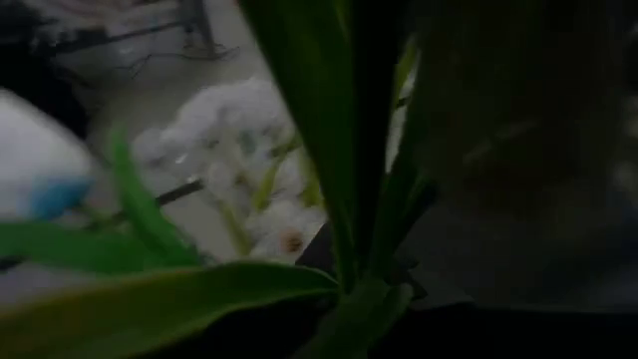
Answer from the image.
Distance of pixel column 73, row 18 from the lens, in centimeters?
216 centimeters from the camera.
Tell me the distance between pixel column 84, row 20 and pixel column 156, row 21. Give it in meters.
The distance is about 0.45 meters.
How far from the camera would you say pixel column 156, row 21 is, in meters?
Its depth is about 2.42 meters.
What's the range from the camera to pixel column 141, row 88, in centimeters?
It's roughly 223 centimeters from the lens.
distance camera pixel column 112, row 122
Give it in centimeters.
About 198 centimeters from the camera.
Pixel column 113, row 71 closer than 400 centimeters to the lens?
Yes
